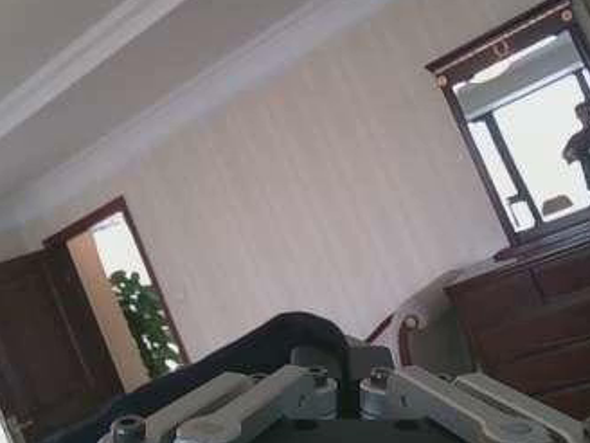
range offset pixel <236, 80> behind pixel <506, 11>:
0.79 m
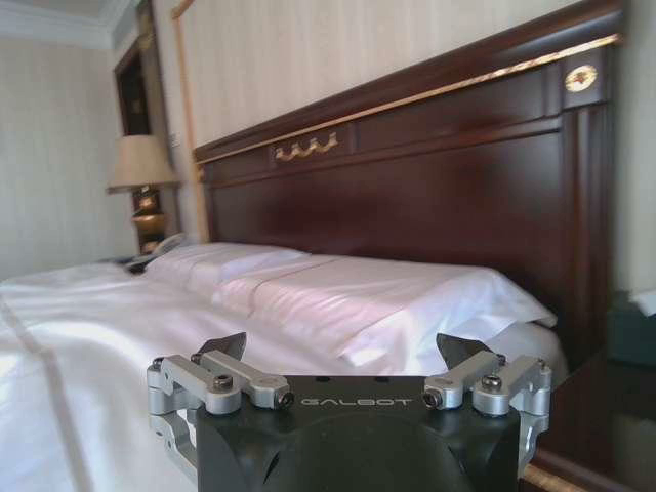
range offset pixel <397, 54> behind the pillows at pixel <338, 298>:
0.34 m
